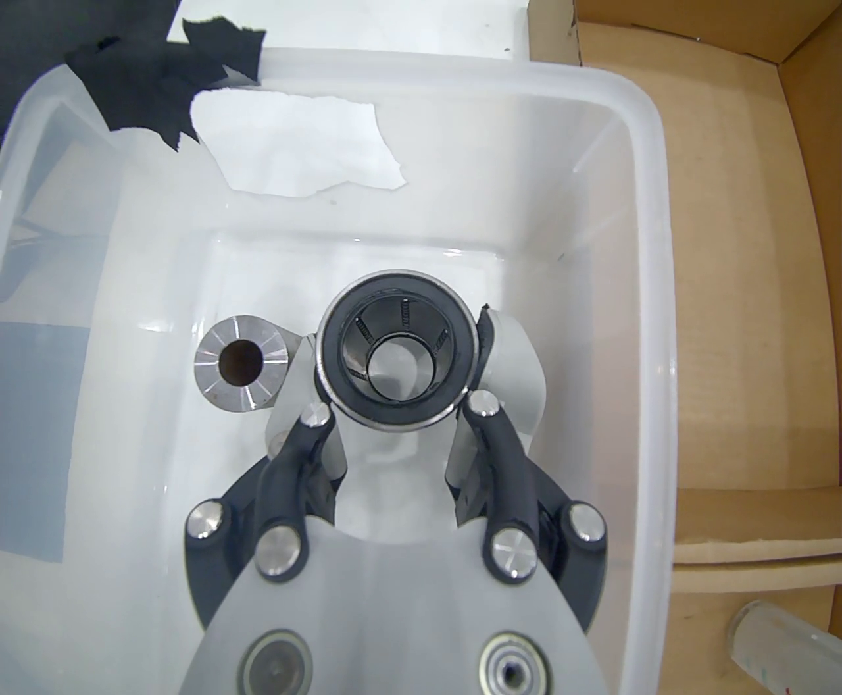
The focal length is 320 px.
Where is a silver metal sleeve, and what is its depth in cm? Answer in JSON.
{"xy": [240, 370], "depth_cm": 12.4}
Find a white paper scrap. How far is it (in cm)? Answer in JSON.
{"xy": [296, 149], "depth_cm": 11.7}
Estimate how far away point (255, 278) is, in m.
0.18
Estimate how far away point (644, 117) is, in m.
0.08
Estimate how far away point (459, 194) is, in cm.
13.6
